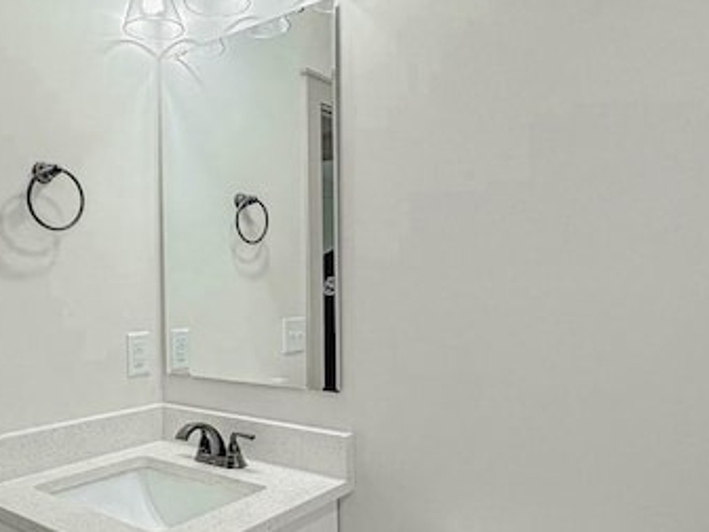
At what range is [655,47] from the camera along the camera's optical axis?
46.2 inches

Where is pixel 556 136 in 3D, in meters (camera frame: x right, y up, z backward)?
(0.35, 0.23, -1.25)

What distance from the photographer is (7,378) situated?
1.45m

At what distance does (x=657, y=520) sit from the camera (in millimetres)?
1155

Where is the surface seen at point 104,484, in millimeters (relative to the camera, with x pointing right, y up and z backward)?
(-604, -527, -1548)

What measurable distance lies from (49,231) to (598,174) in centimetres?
120

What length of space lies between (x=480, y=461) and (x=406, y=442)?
0.53ft

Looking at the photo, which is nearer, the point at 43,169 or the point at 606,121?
the point at 606,121

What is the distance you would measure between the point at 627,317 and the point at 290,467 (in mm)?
811

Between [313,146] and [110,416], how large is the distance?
86 cm

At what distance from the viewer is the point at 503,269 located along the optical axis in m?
1.30

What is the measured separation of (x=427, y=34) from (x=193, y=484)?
1136 mm

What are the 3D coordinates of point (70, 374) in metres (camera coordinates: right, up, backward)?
(-0.70, -0.27, -1.59)

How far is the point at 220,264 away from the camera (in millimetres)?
1727

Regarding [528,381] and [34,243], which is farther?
[34,243]

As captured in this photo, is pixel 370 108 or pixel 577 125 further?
pixel 370 108

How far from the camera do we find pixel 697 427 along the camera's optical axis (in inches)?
44.4

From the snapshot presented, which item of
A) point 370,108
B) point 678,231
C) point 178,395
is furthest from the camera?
point 178,395

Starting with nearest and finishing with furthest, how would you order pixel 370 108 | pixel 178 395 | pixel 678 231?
pixel 678 231, pixel 370 108, pixel 178 395

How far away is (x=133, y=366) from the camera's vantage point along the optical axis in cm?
175

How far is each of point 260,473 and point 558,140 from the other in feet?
3.12

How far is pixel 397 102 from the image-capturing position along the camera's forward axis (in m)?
1.44

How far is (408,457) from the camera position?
1.41 m
